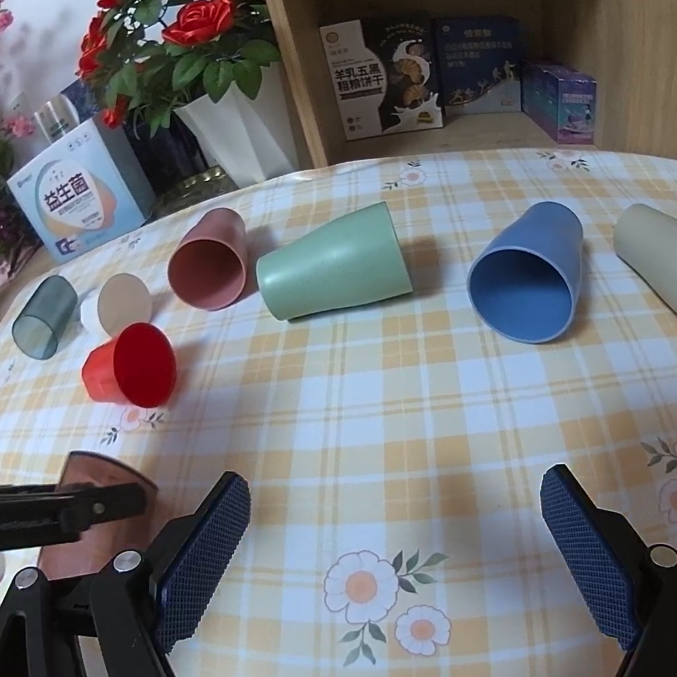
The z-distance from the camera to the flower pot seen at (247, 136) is 41.9 cm.
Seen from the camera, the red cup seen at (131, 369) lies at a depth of 25.0 cm.
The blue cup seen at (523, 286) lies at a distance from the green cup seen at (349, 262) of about 12.4 cm.
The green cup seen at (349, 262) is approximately 6.0 cm in width.
